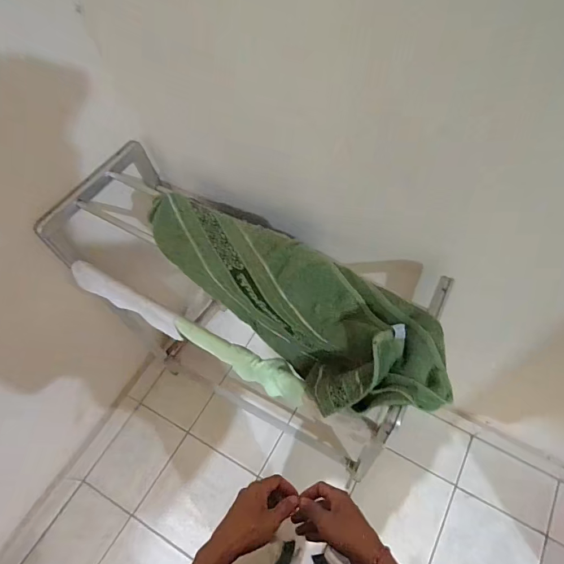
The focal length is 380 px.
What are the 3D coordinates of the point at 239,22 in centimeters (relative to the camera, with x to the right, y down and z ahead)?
(-8.4, -53.5, 83.7)

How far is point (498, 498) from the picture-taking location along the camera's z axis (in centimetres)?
117.9

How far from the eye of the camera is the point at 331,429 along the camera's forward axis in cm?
130.2

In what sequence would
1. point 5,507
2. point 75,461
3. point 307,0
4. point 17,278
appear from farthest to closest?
point 75,461 > point 5,507 > point 17,278 > point 307,0

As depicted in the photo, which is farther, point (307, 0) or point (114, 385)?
point (114, 385)

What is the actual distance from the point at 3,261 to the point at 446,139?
1015mm

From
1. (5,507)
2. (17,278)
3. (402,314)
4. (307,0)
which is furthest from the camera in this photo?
(5,507)

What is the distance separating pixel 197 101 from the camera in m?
0.921

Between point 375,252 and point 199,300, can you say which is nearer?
point 375,252

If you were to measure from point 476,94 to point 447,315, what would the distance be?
1.602ft

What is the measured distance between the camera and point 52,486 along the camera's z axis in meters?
1.218

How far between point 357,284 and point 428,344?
172 millimetres

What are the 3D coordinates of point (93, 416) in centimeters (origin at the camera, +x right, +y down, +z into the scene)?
(-62.2, 45.2, 127.5)

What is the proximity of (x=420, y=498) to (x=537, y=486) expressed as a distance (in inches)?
15.43

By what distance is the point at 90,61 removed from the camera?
801 mm

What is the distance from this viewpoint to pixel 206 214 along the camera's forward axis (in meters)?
0.812

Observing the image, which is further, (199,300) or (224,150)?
(199,300)

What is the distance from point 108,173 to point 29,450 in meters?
0.821

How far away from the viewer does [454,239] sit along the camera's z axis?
87.5 cm

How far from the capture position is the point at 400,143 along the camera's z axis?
0.885 meters

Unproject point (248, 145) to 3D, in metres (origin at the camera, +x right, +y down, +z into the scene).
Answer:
(-0.079, -0.330, 0.961)

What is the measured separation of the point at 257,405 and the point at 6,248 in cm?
89.9

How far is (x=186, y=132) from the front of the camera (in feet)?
3.154
